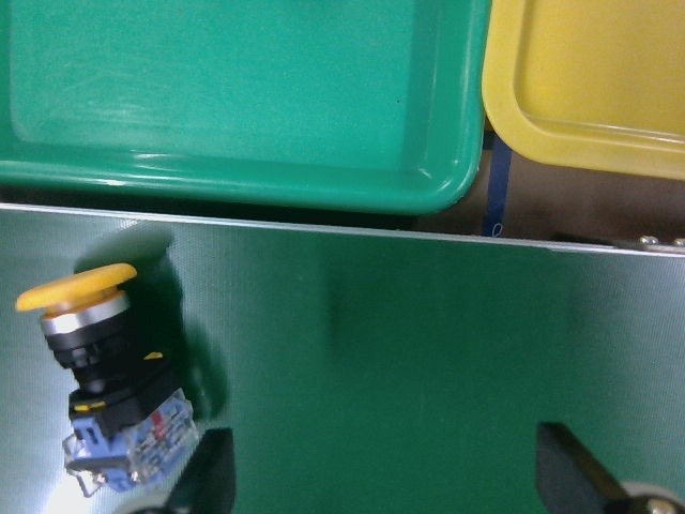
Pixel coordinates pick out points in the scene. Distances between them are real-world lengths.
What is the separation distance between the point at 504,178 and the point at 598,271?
81mm

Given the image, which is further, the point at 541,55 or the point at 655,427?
the point at 541,55

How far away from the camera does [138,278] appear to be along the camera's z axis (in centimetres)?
19.0

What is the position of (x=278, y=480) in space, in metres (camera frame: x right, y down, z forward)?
(-0.027, 0.090, 0.201)

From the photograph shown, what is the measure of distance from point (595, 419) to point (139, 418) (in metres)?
0.174

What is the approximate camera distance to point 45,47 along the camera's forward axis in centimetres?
24.2

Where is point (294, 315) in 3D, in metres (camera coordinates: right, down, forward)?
(-0.019, 0.023, 0.193)

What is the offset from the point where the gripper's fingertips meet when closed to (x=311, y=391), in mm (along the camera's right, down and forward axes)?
(-25, -4, 37)

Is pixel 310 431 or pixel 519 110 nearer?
pixel 310 431

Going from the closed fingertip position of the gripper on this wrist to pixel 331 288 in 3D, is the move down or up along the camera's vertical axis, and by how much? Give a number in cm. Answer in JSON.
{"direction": "up", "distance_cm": 4.5}

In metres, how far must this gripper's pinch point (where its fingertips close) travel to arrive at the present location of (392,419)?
0.040

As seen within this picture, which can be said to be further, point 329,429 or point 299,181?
point 299,181

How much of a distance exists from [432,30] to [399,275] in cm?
13.2

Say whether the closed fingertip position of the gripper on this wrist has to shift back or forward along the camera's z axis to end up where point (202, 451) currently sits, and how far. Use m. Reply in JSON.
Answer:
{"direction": "back", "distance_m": 0.031}

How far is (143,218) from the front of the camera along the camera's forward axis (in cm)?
18.7

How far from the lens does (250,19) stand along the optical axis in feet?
0.797

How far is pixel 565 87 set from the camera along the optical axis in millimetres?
250

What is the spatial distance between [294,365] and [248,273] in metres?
0.041

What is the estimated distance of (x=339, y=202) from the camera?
0.233 meters

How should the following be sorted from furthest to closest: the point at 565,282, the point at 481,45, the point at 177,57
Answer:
1. the point at 177,57
2. the point at 481,45
3. the point at 565,282

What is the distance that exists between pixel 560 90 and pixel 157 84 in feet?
0.659

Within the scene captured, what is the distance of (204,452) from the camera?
128 millimetres

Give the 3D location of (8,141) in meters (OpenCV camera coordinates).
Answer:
(-0.163, -0.056, 0.240)

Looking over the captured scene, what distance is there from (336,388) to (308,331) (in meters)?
0.026

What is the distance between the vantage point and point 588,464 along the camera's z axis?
118mm

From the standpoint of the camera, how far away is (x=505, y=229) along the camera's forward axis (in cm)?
26.1

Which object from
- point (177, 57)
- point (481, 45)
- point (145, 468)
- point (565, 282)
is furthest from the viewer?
point (177, 57)
